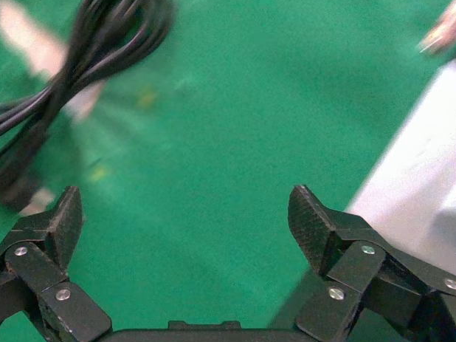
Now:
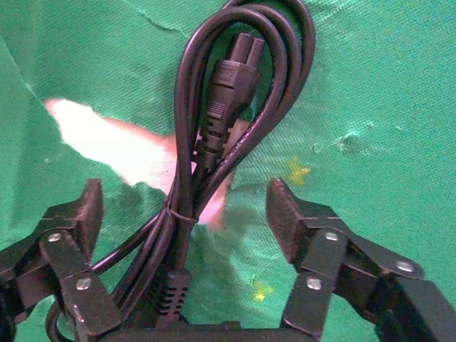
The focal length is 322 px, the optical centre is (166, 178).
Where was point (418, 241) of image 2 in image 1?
[213, 168]
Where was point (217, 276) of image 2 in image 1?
[70, 154]
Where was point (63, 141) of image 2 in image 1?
out of view
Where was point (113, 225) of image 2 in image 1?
[13, 94]
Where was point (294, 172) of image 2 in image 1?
[145, 95]
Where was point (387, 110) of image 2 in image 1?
[209, 75]
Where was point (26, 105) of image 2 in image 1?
out of view
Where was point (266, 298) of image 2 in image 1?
[105, 176]
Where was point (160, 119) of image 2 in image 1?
[69, 32]
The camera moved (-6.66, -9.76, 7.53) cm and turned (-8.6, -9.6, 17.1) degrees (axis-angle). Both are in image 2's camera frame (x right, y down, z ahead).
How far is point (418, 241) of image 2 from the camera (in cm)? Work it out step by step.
In image 1: (213, 168)
Lens distortion: small
Without the rotation = (213, 168) rotated by (8.6, 9.6, -17.1) degrees = (258, 96)
Disparity in x = 258 - 418 = -160 px
Pixels from centre = 258 - 166 = 92 px
Depth = (focal length · move right - pixels from centre · move ahead) / disparity = (322 · (-6.66) - 92 · 7.53) / (-160) = (-2144.52 - 692.76) / (-160) = -2837.28 / (-160) = 17.7 cm
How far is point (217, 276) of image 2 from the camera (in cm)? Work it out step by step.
In image 1: (70, 154)
Lens distortion: small
Without the rotation = (70, 154) rotated by (8.6, 9.6, -17.1) degrees = (115, 128)
Disparity in y = 128 - 276 = -148 px
Pixels from centre = 128 - 178 = -50 px
Depth = (focal length · move down - pixels from centre · move ahead) / disparity = (322 · (-9.76) - (-50) · 7.53) / (-148) = (-3142.72 - (-376.5)) / (-148) = -2766.22 / (-148) = 18.7 cm
